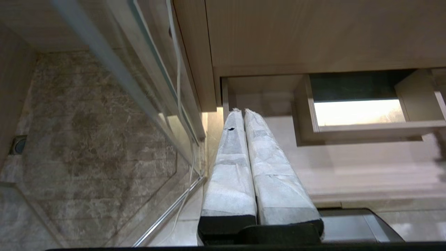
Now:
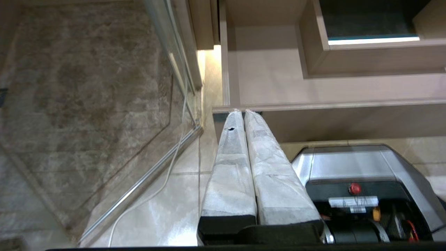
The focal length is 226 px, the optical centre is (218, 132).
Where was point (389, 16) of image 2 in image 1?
[374, 79]
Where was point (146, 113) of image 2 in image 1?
[155, 162]
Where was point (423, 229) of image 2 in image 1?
out of view
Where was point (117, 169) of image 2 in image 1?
[129, 216]
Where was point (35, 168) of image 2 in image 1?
[54, 216]
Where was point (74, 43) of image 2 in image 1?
[86, 90]
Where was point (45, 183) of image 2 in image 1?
[63, 230]
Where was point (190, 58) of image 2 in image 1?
[196, 122]
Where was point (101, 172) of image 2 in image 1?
[115, 220]
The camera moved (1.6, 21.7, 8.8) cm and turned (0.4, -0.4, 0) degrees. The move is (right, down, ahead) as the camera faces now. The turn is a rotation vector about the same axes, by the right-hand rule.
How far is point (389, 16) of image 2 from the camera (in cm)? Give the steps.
In image 1: (374, 79)
Lens distortion: too large to triangulate
Estimated depth ≈ 79.7 cm
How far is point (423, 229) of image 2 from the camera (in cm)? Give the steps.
In image 1: out of view, so can't triangulate
Estimated depth ≈ 56.4 cm
